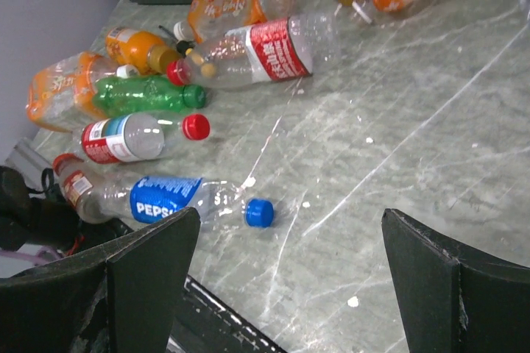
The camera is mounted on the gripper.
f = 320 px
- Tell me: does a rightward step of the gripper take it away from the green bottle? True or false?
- true
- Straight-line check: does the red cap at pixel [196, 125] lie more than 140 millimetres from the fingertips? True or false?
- true
